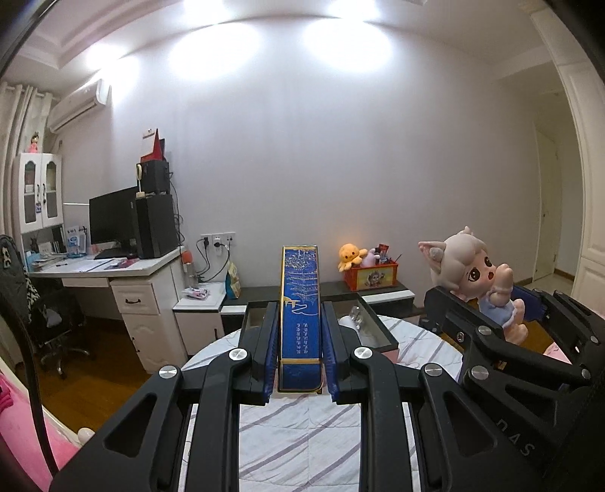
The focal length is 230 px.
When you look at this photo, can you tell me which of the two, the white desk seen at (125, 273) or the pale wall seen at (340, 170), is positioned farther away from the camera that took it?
From the camera's viewpoint, the farther of the white desk seen at (125, 273) and the pale wall seen at (340, 170) is the pale wall.
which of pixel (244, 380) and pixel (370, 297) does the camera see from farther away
For pixel (244, 380) versus pixel (370, 297), the deeper object is pixel (370, 297).
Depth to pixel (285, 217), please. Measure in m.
Pixel (285, 217) sits 1.47 metres from the camera.
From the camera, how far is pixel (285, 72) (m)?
The camera sees pixel (285, 72) at a depth of 1.26 metres.
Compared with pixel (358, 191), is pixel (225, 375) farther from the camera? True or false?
False
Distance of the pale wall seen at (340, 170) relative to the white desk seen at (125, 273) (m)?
The direct distance between the white desk seen at (125, 273) and the pale wall seen at (340, 170) works out to 1.40 metres.
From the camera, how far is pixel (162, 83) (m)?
From where the picture was taken, pixel (162, 83) is about 1.19 metres away.
